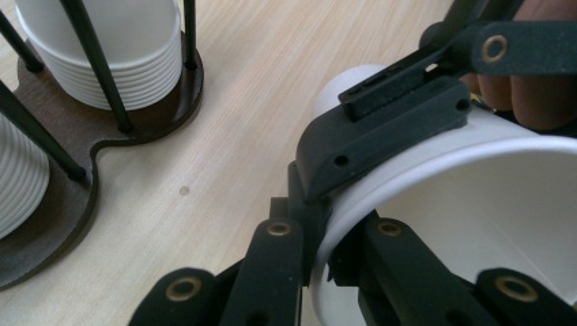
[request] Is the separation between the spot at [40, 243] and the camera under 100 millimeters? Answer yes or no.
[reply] no
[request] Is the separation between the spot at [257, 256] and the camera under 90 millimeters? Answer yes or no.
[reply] yes
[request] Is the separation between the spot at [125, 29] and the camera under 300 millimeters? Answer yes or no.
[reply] yes
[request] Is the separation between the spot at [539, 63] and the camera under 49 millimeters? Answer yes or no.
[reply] no
